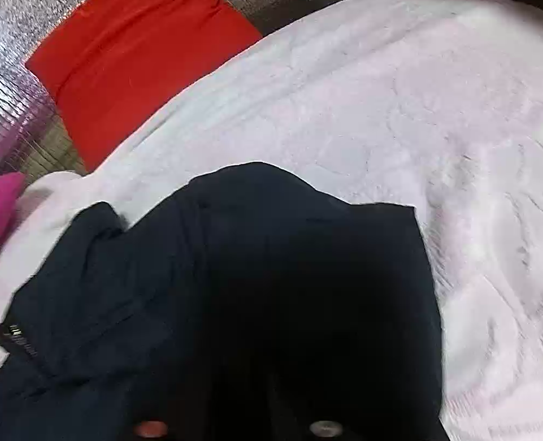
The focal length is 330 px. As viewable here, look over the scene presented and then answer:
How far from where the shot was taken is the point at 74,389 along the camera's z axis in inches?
7.34

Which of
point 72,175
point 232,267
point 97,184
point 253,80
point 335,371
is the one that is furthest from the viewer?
point 72,175

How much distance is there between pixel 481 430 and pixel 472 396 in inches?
0.58

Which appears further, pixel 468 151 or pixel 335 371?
pixel 468 151

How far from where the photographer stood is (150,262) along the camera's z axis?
18.1cm

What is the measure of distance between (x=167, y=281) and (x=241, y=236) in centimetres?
5.0

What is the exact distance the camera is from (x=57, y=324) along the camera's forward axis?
19.9 centimetres

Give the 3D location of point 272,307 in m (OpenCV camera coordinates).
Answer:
(0.001, 0.036, 0.135)

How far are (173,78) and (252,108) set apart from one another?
252 millimetres

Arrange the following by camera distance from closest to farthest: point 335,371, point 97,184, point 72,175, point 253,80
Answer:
point 335,371, point 253,80, point 97,184, point 72,175

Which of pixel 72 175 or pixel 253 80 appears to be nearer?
pixel 253 80

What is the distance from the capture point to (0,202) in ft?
1.124

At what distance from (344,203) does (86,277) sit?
18.0 cm

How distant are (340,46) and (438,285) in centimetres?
28.0

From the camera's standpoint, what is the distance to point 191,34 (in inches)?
19.13

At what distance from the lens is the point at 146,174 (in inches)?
13.81

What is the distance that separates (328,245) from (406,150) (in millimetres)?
91

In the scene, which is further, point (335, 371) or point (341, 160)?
point (341, 160)

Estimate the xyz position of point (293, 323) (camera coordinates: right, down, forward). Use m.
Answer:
(0.010, 0.041, 0.130)

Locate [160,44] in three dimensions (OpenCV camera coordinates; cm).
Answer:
(-17.4, -30.8, 48.9)

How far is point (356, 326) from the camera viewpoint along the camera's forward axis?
12.2cm

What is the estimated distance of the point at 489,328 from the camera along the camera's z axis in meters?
0.113

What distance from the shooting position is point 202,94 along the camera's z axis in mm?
404
